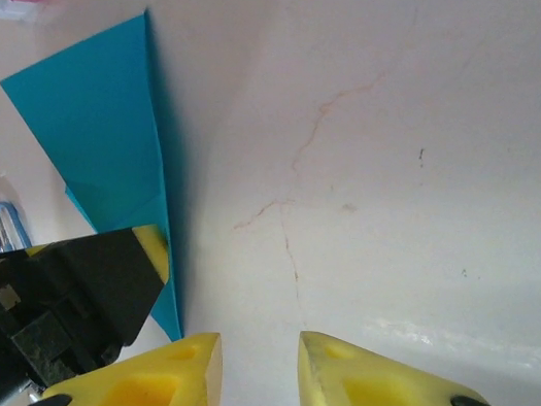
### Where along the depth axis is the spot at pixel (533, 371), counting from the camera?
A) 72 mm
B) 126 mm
B

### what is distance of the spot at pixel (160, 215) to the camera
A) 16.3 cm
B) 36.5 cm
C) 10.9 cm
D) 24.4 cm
D

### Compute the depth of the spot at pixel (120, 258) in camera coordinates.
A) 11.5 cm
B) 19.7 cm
B

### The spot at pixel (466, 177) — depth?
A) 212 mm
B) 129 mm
B

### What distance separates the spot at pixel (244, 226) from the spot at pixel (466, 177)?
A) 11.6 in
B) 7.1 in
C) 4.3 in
C

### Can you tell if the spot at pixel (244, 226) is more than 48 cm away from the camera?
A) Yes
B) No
B

